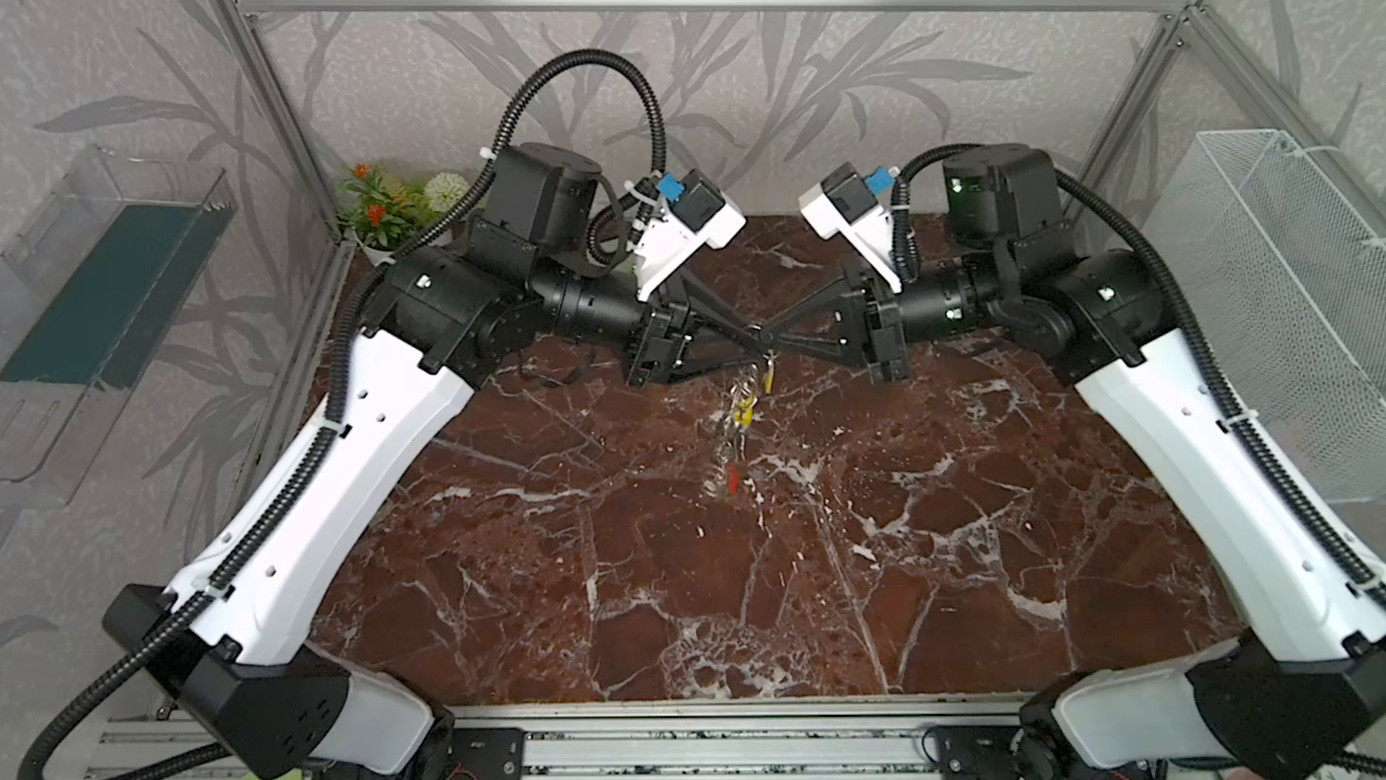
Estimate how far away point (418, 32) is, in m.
1.02
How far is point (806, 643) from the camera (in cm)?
82.9
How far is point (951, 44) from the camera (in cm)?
104.5
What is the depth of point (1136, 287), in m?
0.47
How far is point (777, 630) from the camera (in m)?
0.84
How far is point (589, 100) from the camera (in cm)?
110.4
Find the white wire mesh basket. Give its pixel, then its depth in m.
(1342, 360), 0.630 m
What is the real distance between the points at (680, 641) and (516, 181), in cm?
57.4
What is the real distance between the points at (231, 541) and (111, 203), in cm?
55.3
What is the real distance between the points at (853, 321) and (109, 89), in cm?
77.5
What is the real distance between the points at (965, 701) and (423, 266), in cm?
73.2
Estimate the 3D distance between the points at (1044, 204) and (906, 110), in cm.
66.1
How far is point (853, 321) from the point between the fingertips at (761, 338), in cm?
7.0
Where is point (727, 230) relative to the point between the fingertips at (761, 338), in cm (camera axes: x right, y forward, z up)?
-3.1, -6.1, 7.8
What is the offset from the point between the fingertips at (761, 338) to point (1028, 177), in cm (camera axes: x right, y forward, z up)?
15.9, -9.5, 10.9
